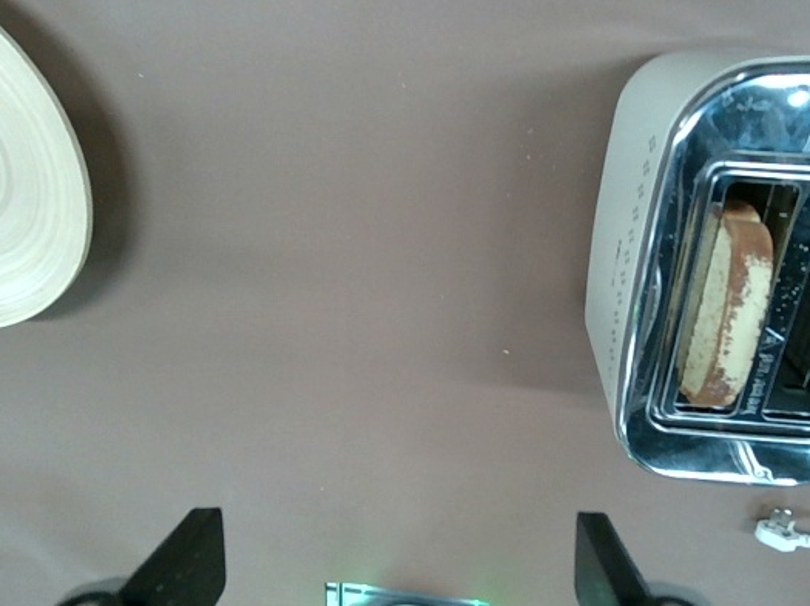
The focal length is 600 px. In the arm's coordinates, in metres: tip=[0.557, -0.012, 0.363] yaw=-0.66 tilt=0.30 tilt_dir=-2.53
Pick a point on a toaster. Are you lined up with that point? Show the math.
Toaster: at (792, 457)
Going straight down, the gripper lands at: (466, 209)
Offset right in the image ~ 0.205 m
Offset up in the image ~ -0.106 m
Image right, in the arm's axes = (cos(yaw), sin(yaw)) = (cos(-0.66), sin(-0.66)) = (0.790, -0.613)
Image up, in the arm's axes = (-sin(yaw), cos(yaw)) = (0.613, 0.790)
Move = offset right * image right + offset up * image up = 0.205 * (0.790, -0.613) + (-0.106) * (0.613, 0.790) = (0.097, -0.209) m
Target = tip + move = (0.557, -0.012) + (0.097, -0.209) = (0.654, -0.221) m
Distance to move = sqrt(0.097**2 + (-0.209)**2) = 0.230 m
Lined up (within 0.02 m)? 0.230 >= 0.02, so no
